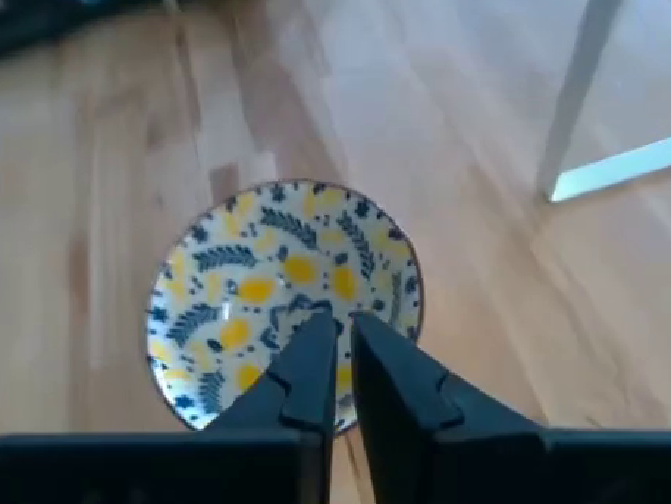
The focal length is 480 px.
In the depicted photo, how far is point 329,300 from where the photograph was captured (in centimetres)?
24.0

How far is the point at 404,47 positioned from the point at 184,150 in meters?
0.17

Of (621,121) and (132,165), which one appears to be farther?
(132,165)

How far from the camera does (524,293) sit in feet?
0.78

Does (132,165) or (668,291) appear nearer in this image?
(668,291)

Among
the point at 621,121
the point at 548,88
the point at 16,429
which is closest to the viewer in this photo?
the point at 16,429

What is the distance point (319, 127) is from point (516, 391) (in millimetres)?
196

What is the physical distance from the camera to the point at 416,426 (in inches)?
2.51

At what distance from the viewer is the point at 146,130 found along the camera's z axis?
1.127 ft

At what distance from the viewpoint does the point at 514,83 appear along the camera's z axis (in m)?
0.30

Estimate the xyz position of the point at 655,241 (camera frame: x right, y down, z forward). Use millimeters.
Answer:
(154, -5, 240)

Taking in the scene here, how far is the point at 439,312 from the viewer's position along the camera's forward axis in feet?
0.79

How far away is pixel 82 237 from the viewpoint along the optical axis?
1.004ft

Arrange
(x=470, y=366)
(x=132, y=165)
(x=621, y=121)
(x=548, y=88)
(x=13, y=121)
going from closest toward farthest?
1. (x=470, y=366)
2. (x=621, y=121)
3. (x=548, y=88)
4. (x=132, y=165)
5. (x=13, y=121)

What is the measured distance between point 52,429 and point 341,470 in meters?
0.16

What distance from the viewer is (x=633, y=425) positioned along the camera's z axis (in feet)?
0.67

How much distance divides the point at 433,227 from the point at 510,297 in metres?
0.05

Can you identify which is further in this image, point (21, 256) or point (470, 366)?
point (21, 256)

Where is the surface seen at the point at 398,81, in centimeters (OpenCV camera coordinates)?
(4.1, -11.4, 32.1)

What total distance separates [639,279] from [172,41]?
14.66 inches

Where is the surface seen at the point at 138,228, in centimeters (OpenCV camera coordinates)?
(-12.8, -1.5, 30.1)

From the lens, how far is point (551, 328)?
229 millimetres

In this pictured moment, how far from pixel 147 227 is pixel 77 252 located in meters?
0.05
